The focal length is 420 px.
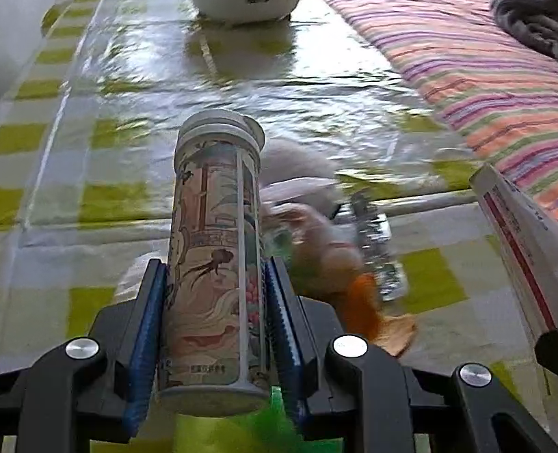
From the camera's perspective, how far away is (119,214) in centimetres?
31.7

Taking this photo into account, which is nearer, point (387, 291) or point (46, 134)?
point (387, 291)

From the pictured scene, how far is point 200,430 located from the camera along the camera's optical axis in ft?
0.551

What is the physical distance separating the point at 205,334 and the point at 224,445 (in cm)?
9.8

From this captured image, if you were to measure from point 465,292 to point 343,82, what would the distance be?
1.128 feet

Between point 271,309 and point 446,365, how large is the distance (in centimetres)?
20.2

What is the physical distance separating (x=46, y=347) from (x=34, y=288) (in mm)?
49

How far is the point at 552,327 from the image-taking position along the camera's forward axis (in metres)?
0.163

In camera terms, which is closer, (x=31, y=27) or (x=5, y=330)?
(x=5, y=330)

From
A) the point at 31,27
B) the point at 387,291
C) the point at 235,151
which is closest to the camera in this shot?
the point at 235,151

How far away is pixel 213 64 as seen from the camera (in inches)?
21.04

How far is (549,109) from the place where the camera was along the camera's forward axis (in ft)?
1.831

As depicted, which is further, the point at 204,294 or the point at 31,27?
the point at 31,27

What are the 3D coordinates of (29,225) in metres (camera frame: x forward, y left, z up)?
(0.290, 0.196, -0.004)

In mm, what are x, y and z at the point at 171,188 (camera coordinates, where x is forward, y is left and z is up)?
(347, 91, 32)

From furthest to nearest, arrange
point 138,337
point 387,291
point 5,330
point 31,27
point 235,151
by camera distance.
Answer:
point 31,27 > point 387,291 > point 5,330 > point 235,151 > point 138,337

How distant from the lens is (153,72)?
0.501 m

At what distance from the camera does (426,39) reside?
0.724m

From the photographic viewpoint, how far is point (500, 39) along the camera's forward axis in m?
0.840

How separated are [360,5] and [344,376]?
98.2cm

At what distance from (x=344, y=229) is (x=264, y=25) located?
49.1 cm

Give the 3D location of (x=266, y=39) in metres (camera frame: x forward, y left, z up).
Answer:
(0.621, 0.015, 0.295)

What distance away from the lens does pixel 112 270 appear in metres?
0.278
